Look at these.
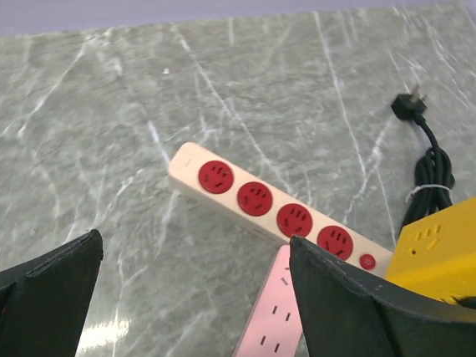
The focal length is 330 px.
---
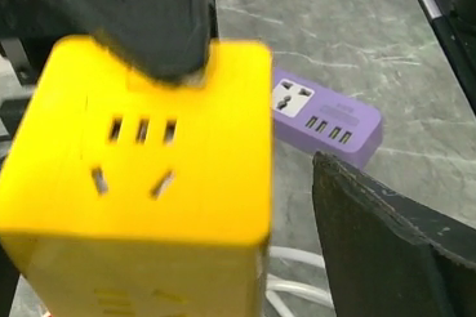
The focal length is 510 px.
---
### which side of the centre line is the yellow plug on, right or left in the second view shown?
left

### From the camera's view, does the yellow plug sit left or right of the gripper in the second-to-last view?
right

